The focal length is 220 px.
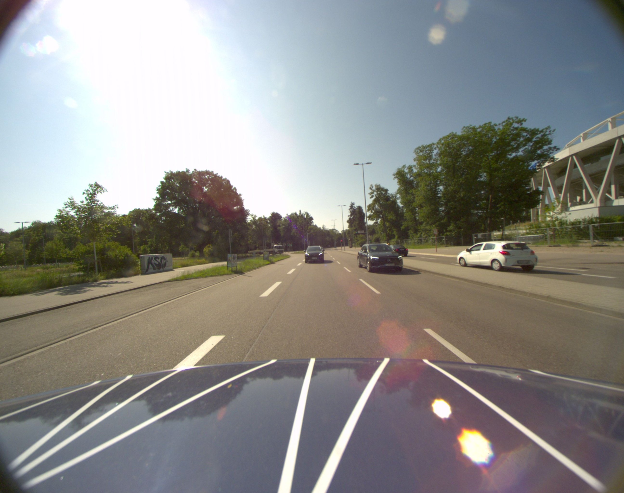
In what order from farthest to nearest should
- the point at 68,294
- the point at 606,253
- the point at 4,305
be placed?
the point at 606,253
the point at 68,294
the point at 4,305

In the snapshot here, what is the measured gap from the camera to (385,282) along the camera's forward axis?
379 inches

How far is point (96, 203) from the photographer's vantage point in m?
14.6

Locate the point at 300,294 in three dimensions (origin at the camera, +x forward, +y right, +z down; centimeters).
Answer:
(772, -46, 160)

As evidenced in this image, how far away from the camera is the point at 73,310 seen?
6970mm

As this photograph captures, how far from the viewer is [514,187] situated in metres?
44.3

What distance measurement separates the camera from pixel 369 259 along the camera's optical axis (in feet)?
42.7

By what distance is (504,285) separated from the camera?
7379 mm

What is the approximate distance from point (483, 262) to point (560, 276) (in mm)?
2740

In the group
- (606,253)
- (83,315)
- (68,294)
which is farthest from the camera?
(606,253)

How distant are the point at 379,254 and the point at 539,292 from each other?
7332mm

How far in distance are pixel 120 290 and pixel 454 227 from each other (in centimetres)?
4755

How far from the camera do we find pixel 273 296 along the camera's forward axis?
300 inches

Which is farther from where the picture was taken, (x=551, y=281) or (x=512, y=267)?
(x=512, y=267)

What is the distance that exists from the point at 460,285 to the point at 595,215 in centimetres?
3151

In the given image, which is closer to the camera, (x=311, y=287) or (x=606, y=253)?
(x=311, y=287)

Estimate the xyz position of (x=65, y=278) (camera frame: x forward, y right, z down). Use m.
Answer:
(12.14, -13.73, 1.62)

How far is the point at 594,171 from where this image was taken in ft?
188

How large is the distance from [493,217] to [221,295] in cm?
6133

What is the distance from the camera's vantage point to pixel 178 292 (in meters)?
9.23

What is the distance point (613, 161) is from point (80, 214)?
90.9 metres

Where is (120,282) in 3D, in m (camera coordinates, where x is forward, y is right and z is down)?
(12.89, -11.31, 1.96)

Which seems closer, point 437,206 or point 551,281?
point 551,281
